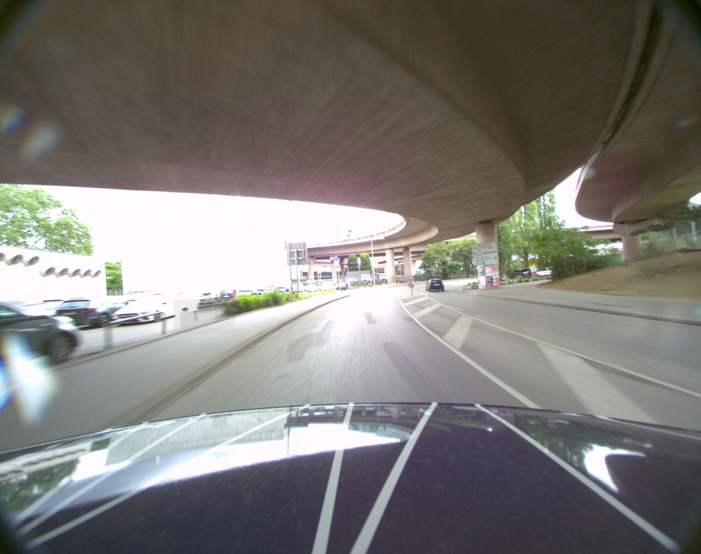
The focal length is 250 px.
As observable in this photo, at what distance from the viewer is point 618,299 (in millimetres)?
11922

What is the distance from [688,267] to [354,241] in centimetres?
5600

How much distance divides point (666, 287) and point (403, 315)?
1404 centimetres

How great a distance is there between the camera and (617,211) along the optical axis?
32.8 m

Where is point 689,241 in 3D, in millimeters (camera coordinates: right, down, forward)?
(25773, -2882, 18808)

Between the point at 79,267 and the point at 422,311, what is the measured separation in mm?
41213

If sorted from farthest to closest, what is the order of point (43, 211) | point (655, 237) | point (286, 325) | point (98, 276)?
point (43, 211) > point (98, 276) > point (655, 237) > point (286, 325)

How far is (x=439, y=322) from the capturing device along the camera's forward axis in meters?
9.06

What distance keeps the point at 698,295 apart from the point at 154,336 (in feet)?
75.4

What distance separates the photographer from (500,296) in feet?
57.7

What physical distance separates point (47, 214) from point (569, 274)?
224ft

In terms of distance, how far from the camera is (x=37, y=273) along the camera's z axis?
25.5 meters

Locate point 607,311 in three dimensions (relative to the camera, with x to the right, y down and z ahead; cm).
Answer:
(972, 122, 937)

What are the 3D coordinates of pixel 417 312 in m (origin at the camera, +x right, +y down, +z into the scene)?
(3.11, 1.56, 11.71)

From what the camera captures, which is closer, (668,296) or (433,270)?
(668,296)

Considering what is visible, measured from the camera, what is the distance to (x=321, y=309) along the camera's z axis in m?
14.3

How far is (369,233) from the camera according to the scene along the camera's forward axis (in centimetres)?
6061

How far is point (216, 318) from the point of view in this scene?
14.2 m

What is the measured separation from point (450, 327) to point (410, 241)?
4465 cm

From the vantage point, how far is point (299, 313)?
11867mm

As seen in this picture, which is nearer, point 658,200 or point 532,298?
point 532,298

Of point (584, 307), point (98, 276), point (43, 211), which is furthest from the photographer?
point (43, 211)
